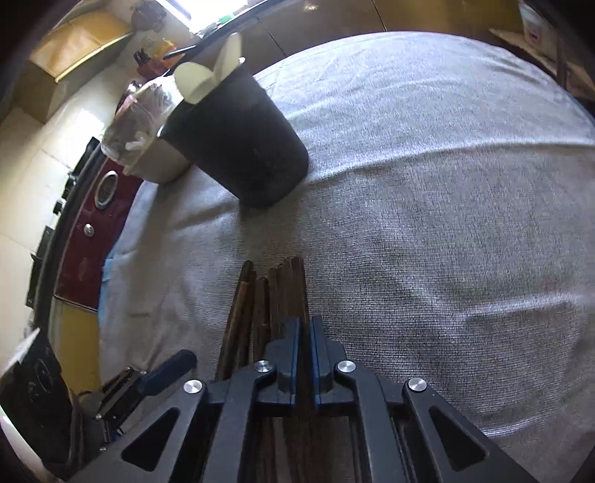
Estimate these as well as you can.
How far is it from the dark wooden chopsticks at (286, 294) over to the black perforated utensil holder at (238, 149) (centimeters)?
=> 9.8 cm
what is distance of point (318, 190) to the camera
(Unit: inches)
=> About 6.4 in from the camera.
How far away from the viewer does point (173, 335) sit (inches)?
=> About 7.5 in from the camera.
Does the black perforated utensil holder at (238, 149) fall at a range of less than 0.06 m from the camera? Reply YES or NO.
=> NO
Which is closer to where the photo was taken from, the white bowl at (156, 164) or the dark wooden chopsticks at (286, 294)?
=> the dark wooden chopsticks
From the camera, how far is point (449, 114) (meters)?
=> About 0.130 m.
